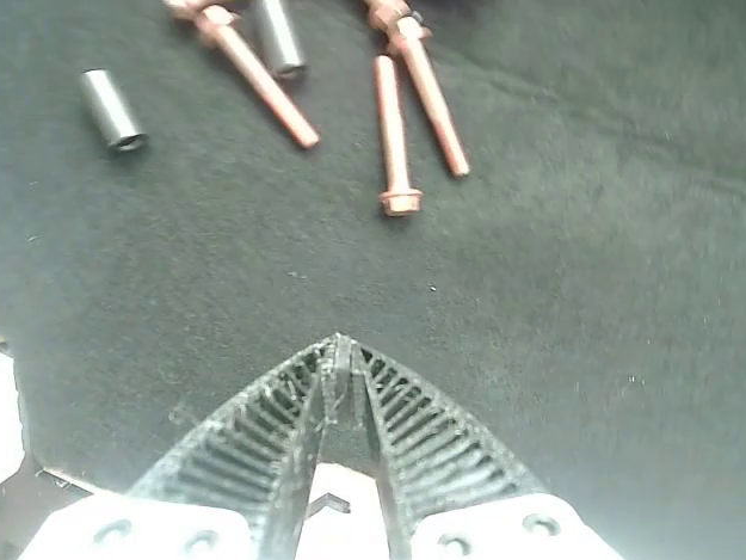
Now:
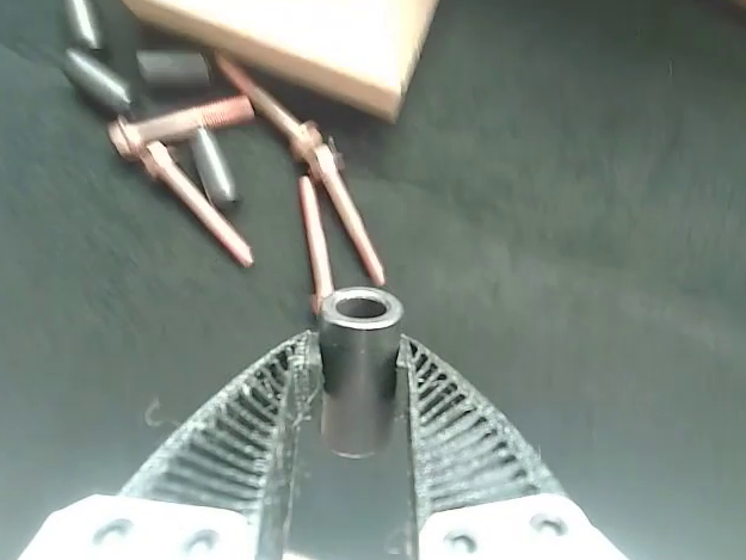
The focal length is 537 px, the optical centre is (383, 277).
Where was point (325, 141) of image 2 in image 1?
[409, 13]
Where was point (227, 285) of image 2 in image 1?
[288, 176]
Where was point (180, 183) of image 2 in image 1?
[240, 51]
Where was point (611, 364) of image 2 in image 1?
[728, 291]
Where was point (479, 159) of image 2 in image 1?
[589, 39]
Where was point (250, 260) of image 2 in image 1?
[315, 148]
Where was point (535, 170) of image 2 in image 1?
[655, 56]
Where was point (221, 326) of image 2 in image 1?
[280, 222]
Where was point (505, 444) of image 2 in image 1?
on the gripper
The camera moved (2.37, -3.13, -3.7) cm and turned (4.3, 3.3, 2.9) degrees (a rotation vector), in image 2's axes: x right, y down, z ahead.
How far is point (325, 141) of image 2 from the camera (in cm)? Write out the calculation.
Match in image 1: (409, 13)
Lens distortion: small
Corrected for the turn = (409, 13) rotated by (-4.3, -3.3, -2.9) degrees = (366, 61)
Shift in y = 61 − 141 = -80 px
Pixels from centre = 61 − 277 = -216 px
Depth = (focal length × move down − pixels from centre × move ahead) ÷ shift = (537 × (-3.13) − (-216) × (-3.7)) ÷ (-80) = (-1680.81 − 799.2) ÷ (-80) = -2480.01 ÷ (-80) = 31.0 cm
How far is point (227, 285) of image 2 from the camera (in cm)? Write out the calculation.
Match in image 1: (288, 176)
Lens distortion: small
Corrected for the turn = (288, 176) rotated by (-4.3, -3.3, -2.9) degrees = (253, 222)
Shift in y = 222 − 285 = -63 px
Pixels from centre = 222 − 277 = -55 px
Depth = (focal length × move down − pixels from centre × move ahead) ÷ shift = (537 × (-3.13) − (-55) × (-3.7)) ÷ (-63) = (-1680.81 − 203.5) ÷ (-63) = -1884.31 ÷ (-63) = 29.9 cm
